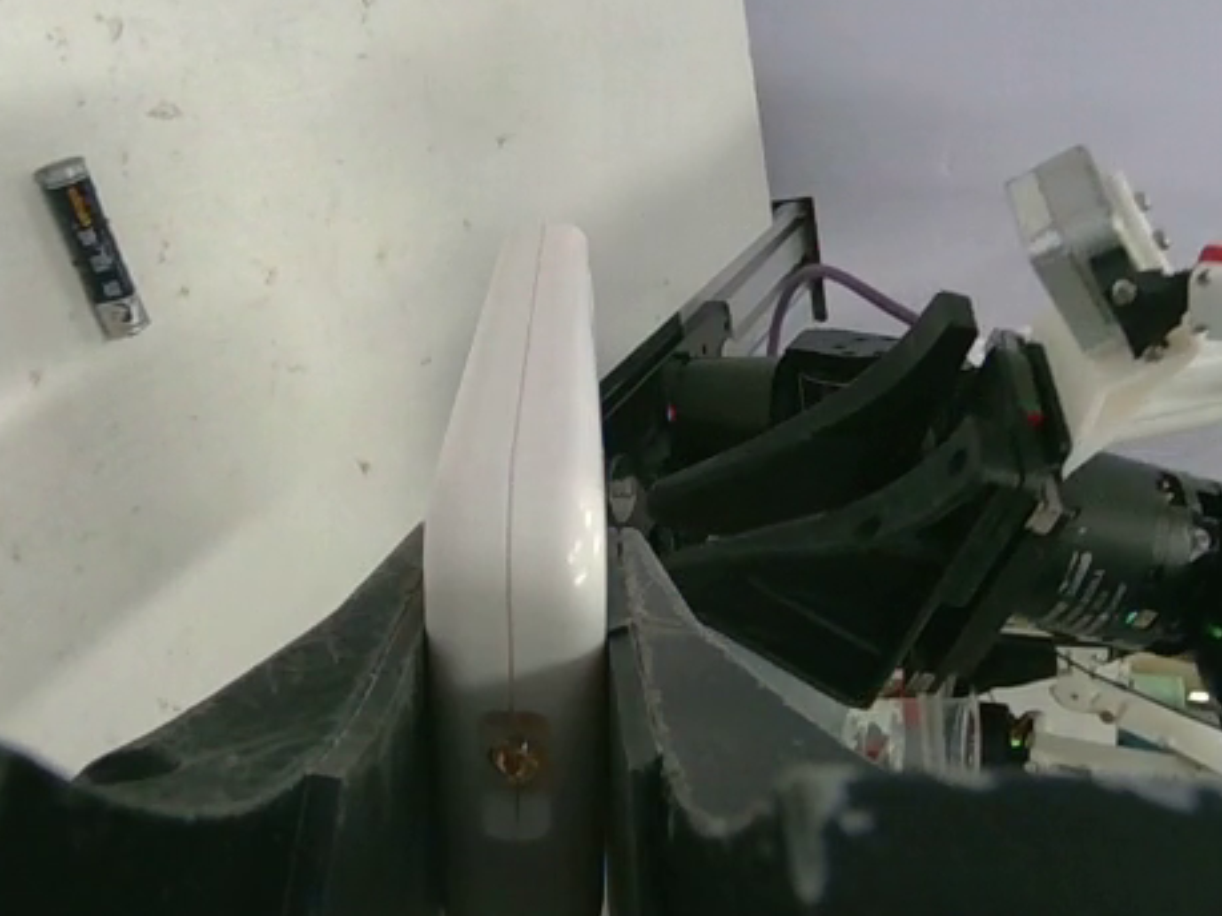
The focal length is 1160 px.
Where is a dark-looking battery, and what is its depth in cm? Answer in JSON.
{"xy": [67, 185], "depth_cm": 25.8}
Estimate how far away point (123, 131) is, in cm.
28.1
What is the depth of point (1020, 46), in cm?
72.2
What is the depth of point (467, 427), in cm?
11.3
